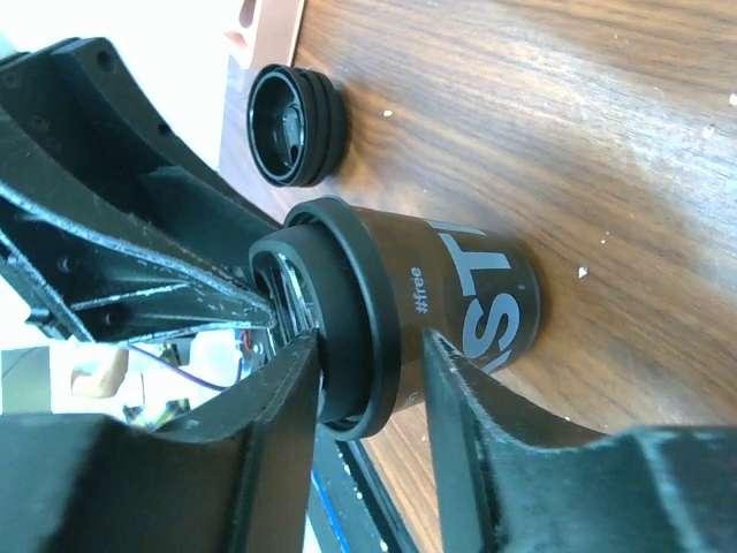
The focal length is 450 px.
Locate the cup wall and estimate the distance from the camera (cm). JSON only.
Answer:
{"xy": [472, 294], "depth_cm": 16.4}

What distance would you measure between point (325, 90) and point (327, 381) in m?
0.254

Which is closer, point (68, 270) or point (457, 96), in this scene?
point (68, 270)

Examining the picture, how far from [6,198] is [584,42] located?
216 millimetres

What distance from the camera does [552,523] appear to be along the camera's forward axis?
0.049m

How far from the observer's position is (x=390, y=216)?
0.546 feet

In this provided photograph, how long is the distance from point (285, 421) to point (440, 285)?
0.083m

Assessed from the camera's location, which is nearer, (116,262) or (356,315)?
(356,315)

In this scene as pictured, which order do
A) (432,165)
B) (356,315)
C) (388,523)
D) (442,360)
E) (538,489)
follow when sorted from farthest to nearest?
(388,523) > (432,165) > (356,315) > (442,360) > (538,489)

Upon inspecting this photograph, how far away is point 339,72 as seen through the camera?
0.350 m

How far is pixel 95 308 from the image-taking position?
0.183m

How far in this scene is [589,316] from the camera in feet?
0.591

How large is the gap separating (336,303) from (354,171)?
0.221 m

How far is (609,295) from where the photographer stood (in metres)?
0.172

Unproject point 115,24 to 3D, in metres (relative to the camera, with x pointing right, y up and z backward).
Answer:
(-0.339, 0.335, -0.579)

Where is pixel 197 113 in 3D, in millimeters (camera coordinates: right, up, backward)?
(-276, 260, -688)

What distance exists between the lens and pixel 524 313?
0.185 meters

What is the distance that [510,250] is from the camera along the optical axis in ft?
0.636
